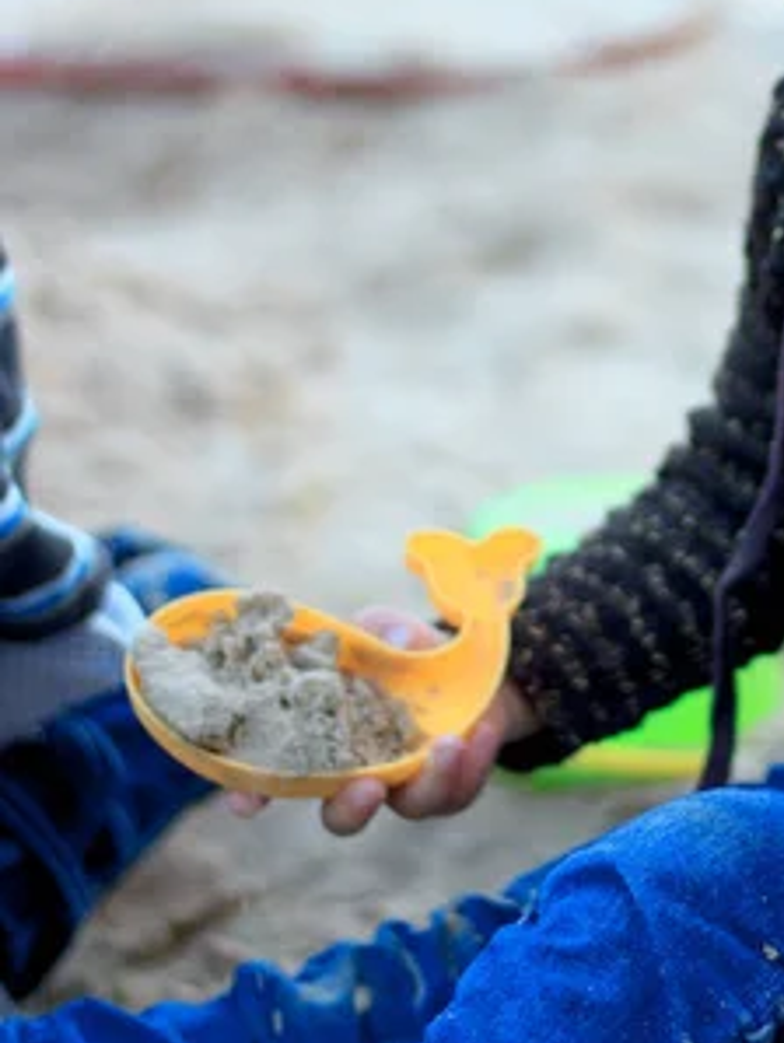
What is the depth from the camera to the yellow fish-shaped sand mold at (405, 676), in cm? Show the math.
Edge pixels: (122, 674), (538, 560)
Physical span across the line of sight ≈ 17.1 cm
Apparent span = sqrt((538 - 122)^2 + (674 - 560)^2) = 431 px
Focal length ≈ 5540 px
Depth = focal length * physical span / apparent span = 5540 * 17.1 / 431 = 219.8 cm
